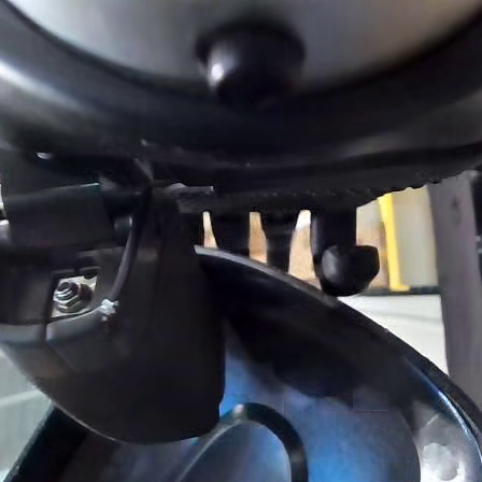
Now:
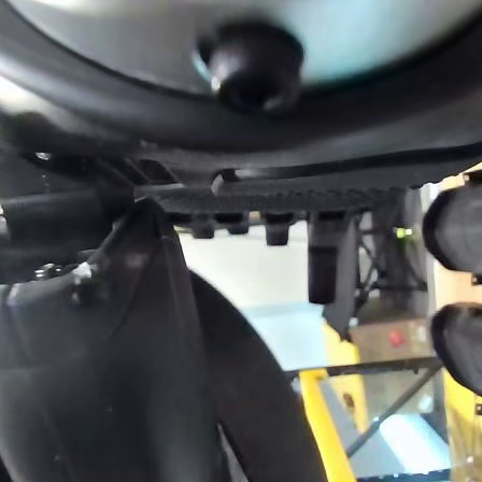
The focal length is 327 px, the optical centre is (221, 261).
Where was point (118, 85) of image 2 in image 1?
moved
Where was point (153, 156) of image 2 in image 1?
on the gripper
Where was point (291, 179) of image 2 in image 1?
on the gripper
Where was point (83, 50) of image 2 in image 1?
moved
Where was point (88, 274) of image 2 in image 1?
moved
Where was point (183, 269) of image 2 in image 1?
moved
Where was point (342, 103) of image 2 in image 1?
on the gripper
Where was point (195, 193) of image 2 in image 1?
on the gripper
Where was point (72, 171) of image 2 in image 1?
on the gripper
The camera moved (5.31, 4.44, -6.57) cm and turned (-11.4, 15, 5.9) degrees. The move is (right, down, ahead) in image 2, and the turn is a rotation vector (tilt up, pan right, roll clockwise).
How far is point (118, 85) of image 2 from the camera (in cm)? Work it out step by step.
Same point in image 1: it moved, so can't triangulate
Estimated depth: about 4.8 cm
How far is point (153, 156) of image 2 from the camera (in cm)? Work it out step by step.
Same point in image 1: it moves with the camera, so can't triangulate
Estimated depth: about 5.7 cm
